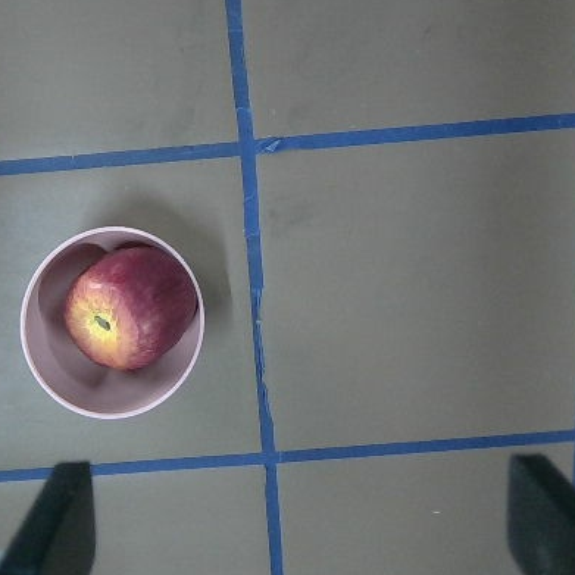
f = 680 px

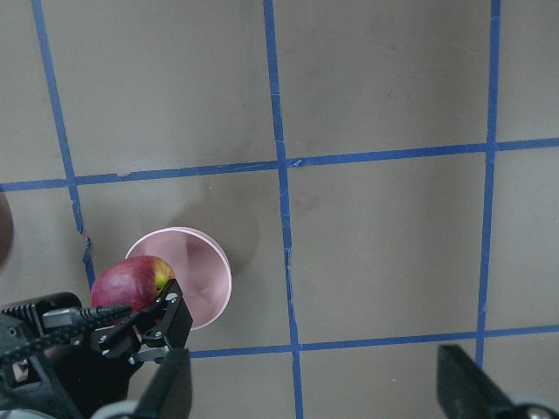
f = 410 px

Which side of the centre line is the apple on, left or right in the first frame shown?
left

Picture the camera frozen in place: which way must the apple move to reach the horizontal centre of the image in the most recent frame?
right

